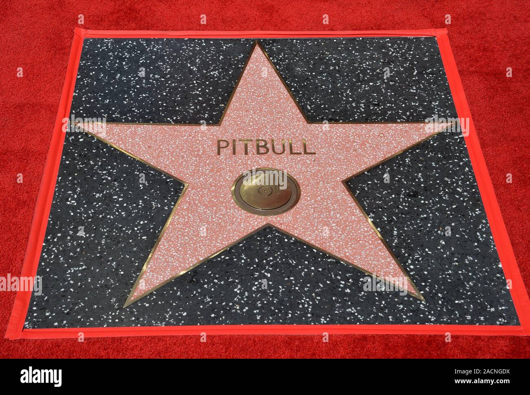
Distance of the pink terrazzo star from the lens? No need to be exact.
1.3 metres

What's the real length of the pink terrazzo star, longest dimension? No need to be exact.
0.8 metres

